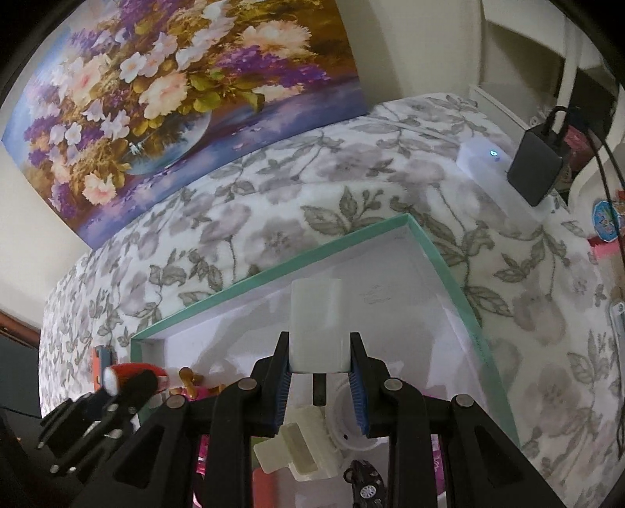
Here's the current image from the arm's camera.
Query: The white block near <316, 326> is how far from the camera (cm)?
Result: 9.8 centimeters
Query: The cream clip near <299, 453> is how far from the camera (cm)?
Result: 12.6 centimeters
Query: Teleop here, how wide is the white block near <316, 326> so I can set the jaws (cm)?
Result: 2.2 centimeters
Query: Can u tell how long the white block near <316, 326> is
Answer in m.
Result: 0.041 meters
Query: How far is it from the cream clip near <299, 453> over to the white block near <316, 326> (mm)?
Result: 101 millimeters
